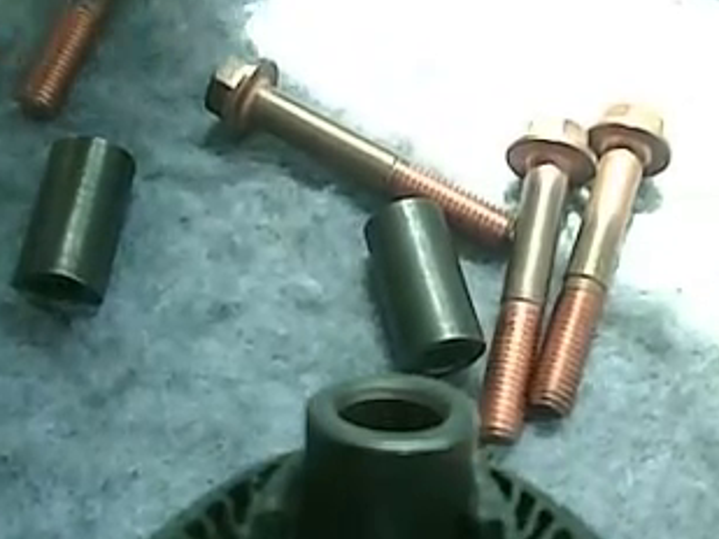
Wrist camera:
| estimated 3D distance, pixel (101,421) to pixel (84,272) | 0.03 metres |
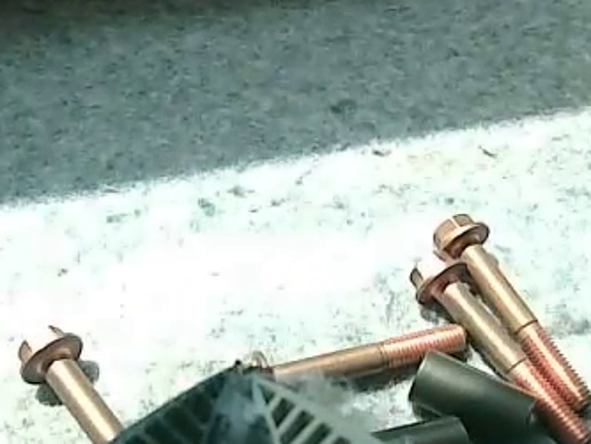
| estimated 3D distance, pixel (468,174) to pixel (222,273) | 0.10 metres |
